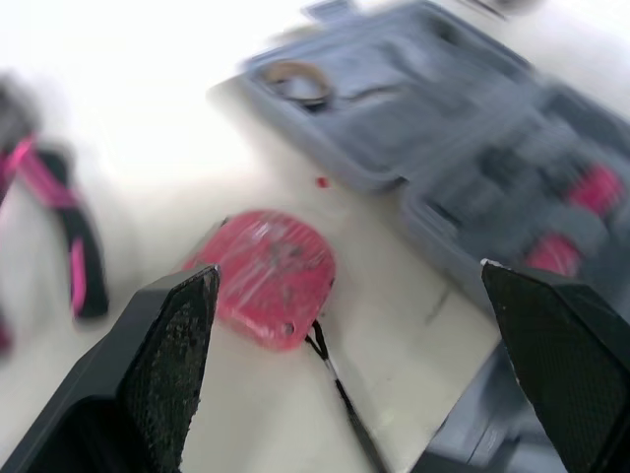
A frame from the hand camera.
Q1. Tell me by how much pixel (591, 102) is farther from the camera than pixel (27, 129).
[A] 83 mm [B] 826 mm [C] 384 mm [D] 179 mm
A1. A

Q2. Tell me by how much pixel (511, 252) is farther from the camera than pixel (317, 318).
A2. 25 mm

Q3. Tell me by how much pixel (372, 151) is farther from the camera than pixel (367, 387).
[A] 62 mm [B] 40 mm [C] 97 mm [D] 150 mm
A3. A

Q4. What is the distance between the camera and pixel (71, 261)?
[A] 87 mm [B] 155 mm [C] 49 mm
A4. B

Q5. How far does pixel (367, 387) sit from pixel (511, 252)?
[A] 151 mm [B] 97 mm
A5. B

Q6. Give the 3D distance separating pixel (591, 102) and pixel (71, 261).
[A] 334 mm [B] 235 mm [C] 473 mm [D] 166 mm
A6. A

Q7. Next, the distance between pixel (372, 151) and pixel (27, 129).
[A] 176 mm [B] 120 mm
A7. A

